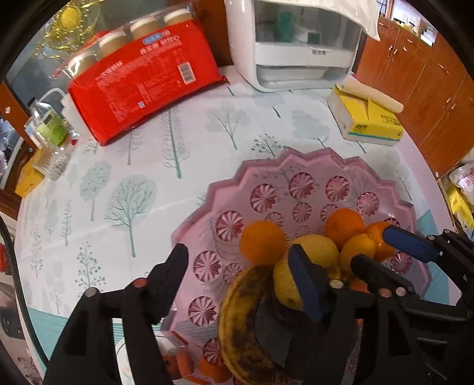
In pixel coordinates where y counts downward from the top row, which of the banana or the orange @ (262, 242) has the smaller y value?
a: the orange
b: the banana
a
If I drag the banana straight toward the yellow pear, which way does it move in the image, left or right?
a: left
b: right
b
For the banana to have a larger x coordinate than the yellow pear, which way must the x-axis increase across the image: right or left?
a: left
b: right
a
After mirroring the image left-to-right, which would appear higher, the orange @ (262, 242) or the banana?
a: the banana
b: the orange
b
